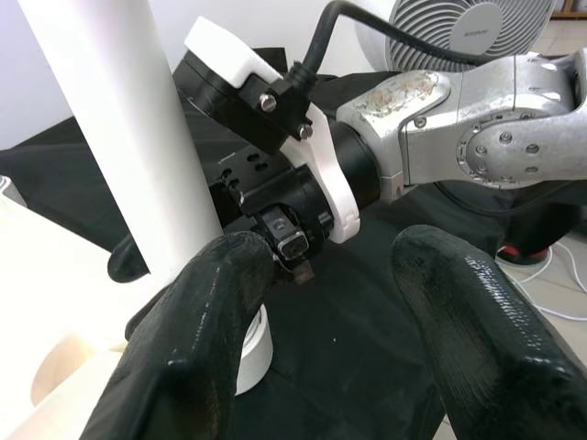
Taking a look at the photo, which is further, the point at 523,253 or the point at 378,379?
the point at 523,253

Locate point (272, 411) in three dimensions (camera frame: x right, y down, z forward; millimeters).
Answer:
(-13, 104, 203)

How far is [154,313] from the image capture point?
0.065 metres

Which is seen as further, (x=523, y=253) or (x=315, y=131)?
(x=523, y=253)

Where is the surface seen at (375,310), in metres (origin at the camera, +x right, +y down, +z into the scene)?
(0.050, 0.057, 0.237)

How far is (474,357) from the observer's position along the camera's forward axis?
0.063m

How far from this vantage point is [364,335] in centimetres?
22.8

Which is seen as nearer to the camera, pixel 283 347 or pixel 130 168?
pixel 130 168

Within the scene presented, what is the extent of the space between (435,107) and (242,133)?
0.348 feet

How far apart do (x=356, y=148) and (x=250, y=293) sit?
13.2cm

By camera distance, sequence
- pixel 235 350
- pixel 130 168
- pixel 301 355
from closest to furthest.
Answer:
pixel 235 350 < pixel 130 168 < pixel 301 355

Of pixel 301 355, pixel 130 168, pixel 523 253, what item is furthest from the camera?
pixel 523 253

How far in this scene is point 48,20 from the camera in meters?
0.123

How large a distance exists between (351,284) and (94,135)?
6.88 inches

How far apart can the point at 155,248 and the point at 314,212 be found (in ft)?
0.252

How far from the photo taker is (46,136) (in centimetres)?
53.7

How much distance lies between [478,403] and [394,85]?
0.179 metres

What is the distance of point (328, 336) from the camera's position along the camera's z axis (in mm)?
230

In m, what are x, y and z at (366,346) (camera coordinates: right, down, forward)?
(0.042, 0.075, 0.224)

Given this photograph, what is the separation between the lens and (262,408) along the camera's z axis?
205 mm

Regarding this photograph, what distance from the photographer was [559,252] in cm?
94.0

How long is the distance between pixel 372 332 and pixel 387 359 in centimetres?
1.8

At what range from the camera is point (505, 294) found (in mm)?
63
